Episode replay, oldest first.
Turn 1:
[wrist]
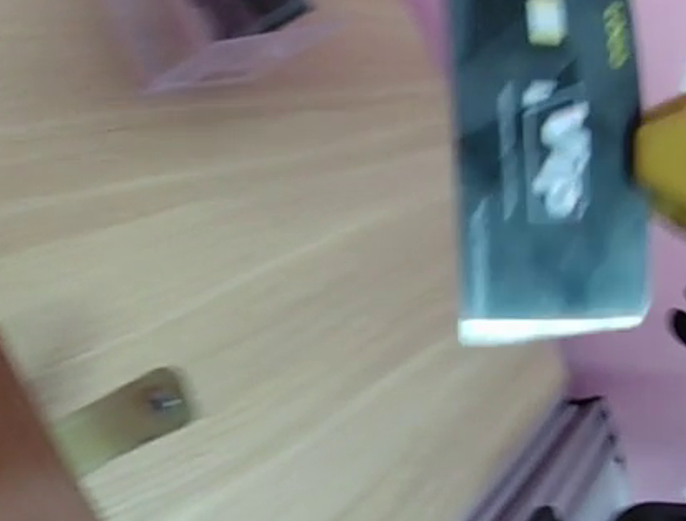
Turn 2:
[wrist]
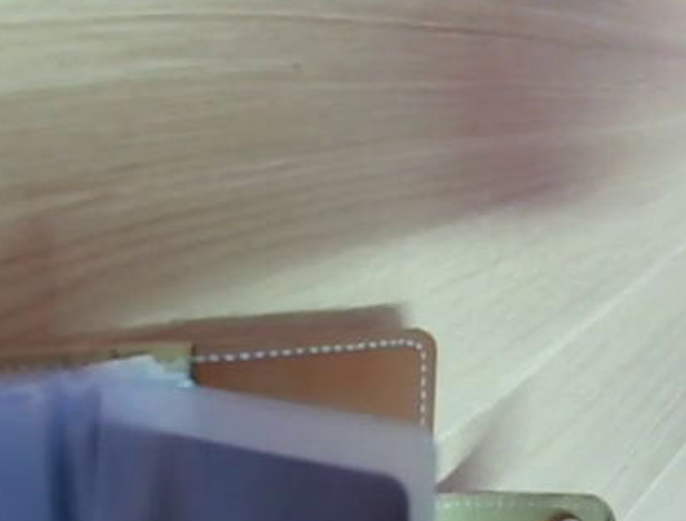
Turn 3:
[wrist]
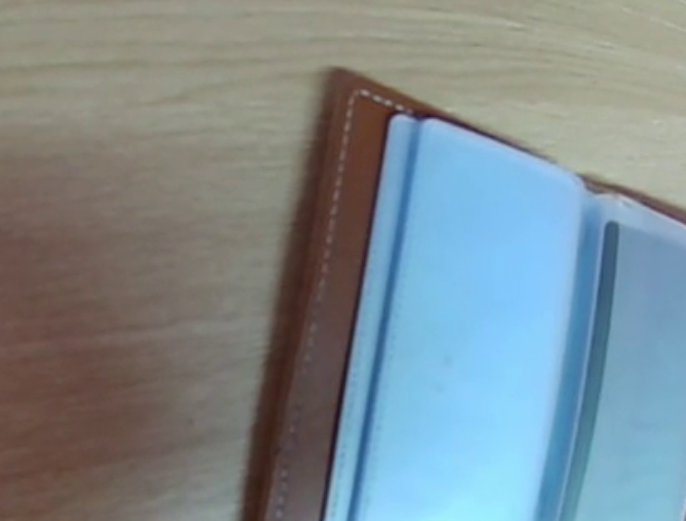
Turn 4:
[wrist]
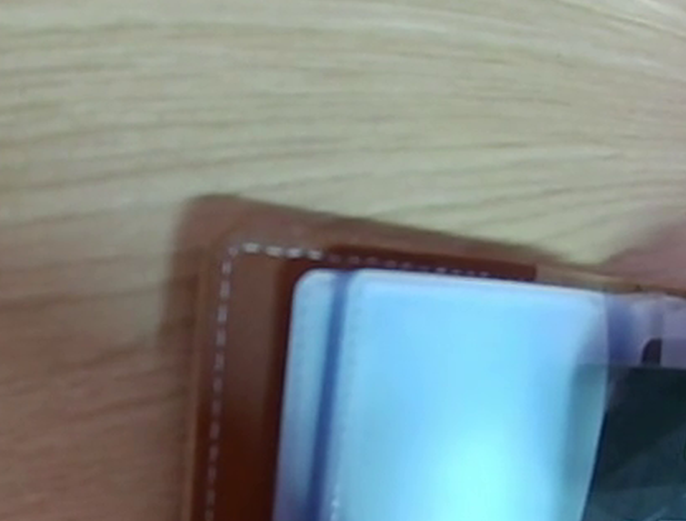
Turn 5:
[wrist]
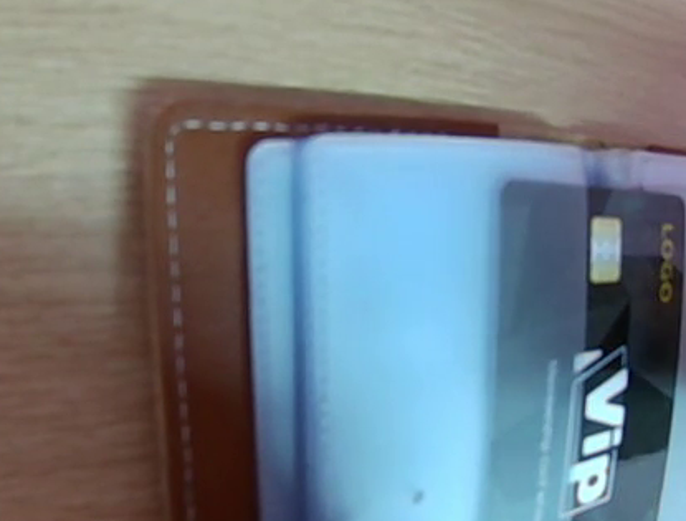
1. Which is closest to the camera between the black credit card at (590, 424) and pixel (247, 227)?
pixel (247, 227)
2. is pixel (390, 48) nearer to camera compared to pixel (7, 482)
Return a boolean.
false
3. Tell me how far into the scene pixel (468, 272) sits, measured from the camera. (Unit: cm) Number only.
10.0
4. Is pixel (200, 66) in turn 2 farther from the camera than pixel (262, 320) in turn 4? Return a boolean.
true
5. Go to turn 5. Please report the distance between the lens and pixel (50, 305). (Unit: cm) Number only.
8.0
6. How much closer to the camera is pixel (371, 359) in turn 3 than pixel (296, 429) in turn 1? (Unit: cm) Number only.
20.9
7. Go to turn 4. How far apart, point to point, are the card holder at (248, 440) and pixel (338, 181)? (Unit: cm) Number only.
3.8
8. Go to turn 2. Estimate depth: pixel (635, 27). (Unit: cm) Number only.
24.7
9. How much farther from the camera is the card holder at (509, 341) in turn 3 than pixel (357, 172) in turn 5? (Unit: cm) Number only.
6.4
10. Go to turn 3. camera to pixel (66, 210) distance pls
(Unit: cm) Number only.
12.1
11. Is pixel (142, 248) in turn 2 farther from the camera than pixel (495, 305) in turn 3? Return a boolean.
false
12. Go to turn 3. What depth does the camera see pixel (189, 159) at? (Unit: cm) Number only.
13.3
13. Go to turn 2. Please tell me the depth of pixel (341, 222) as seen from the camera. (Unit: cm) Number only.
14.2
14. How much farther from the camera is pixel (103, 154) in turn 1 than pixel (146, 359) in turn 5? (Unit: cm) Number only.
22.9
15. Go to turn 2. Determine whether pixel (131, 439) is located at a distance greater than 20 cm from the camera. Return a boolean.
false
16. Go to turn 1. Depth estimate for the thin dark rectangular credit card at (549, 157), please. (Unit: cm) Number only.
15.9
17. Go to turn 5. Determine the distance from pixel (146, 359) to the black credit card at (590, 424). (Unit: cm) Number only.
7.8
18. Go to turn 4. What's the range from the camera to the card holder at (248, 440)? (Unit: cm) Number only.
8.8
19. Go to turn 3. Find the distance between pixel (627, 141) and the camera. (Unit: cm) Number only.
19.9
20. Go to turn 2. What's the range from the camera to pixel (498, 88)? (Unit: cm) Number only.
18.0
